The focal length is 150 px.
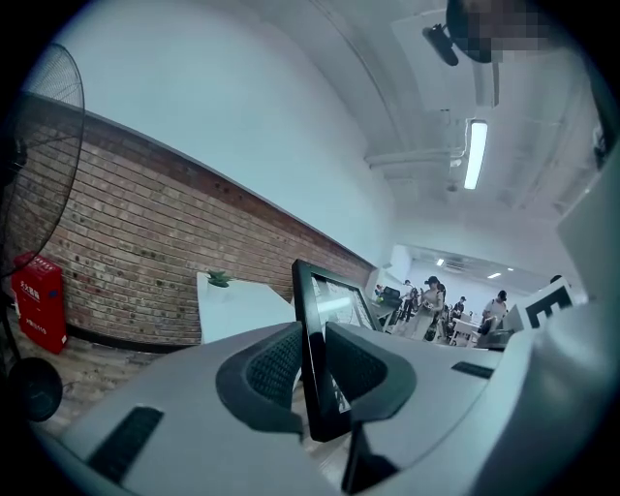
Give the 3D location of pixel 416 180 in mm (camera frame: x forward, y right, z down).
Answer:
(2235, 1927, -1287)

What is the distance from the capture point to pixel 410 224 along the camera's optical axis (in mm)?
2899

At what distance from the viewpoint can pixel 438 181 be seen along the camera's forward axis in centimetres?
202.4

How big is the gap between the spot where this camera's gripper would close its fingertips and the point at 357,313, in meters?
0.05

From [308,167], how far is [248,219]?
731 millimetres

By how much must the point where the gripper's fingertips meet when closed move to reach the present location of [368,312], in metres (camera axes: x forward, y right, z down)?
(0.040, 0.055, 0.016)

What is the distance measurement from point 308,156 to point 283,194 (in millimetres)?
471

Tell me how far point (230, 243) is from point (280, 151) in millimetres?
840

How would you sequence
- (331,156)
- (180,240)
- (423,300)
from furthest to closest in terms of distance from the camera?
(423,300) > (331,156) > (180,240)

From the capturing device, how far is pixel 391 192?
112.76 inches

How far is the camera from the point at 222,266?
1.04 meters

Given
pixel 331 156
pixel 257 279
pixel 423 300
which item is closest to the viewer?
pixel 257 279

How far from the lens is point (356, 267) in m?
2.56

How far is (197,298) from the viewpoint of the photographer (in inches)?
36.88

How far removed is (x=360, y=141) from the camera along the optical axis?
177.4cm

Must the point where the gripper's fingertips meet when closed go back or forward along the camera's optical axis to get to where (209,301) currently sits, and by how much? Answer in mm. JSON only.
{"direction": "forward", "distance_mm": 508}

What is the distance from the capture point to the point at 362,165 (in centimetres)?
190.3

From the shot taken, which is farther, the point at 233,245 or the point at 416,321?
the point at 416,321

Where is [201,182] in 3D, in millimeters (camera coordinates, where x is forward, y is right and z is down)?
(828, -769, -471)

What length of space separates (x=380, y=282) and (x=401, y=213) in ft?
5.54

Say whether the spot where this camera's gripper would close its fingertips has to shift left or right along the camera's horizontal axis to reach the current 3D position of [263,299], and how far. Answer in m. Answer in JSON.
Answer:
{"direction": "left", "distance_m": 0.335}

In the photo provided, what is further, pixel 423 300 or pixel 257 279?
pixel 423 300

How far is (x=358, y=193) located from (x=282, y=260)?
4.641 ft

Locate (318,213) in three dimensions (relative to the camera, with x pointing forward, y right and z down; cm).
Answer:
(148.0, 6.7, -37.6)

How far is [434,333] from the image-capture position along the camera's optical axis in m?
2.01

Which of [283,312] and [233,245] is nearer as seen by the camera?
[283,312]

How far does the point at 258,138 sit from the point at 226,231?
2.427 feet
